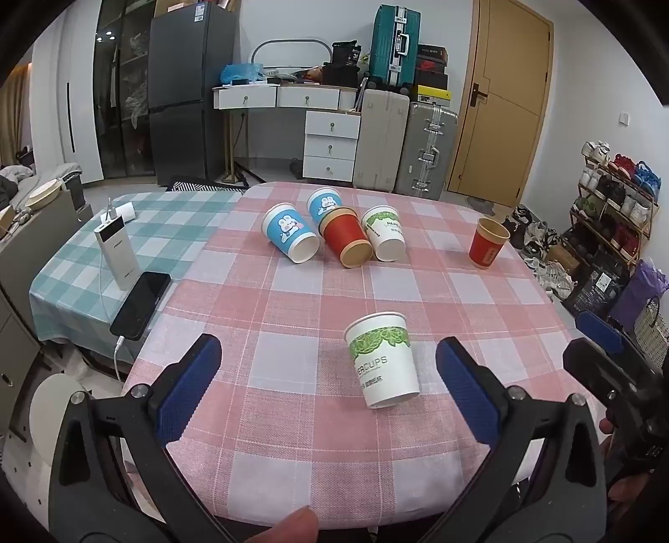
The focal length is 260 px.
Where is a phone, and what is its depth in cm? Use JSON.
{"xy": [141, 305], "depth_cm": 39.9}
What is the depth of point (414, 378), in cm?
21.1
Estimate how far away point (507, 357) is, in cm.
29.3
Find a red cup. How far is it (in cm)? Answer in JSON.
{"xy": [486, 243], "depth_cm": 42.5}
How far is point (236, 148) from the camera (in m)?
2.015
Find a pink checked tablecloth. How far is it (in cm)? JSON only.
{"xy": [292, 293], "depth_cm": 36.9}
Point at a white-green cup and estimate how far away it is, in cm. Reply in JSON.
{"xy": [384, 239], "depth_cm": 41.7}
